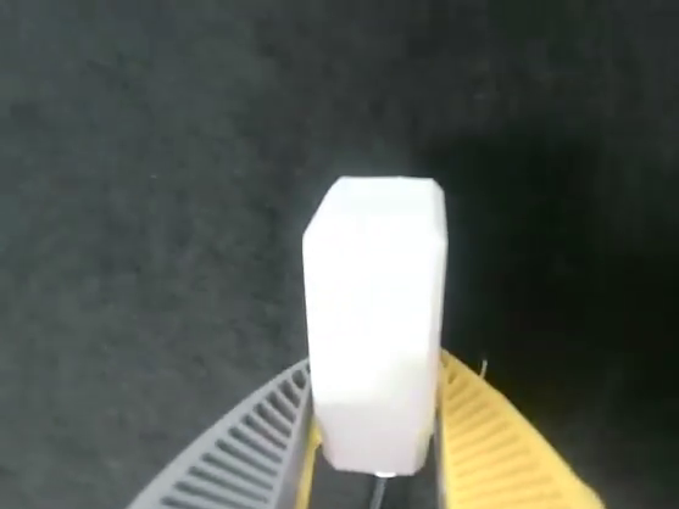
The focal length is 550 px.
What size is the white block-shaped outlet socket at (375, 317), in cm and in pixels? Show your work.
Physical size: about 5.9 cm
Edges: (375, 178), (375, 473)
Apparent size = 473 - 178 = 295 px
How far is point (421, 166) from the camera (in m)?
0.121
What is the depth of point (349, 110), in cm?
12.5
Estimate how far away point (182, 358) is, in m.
0.149
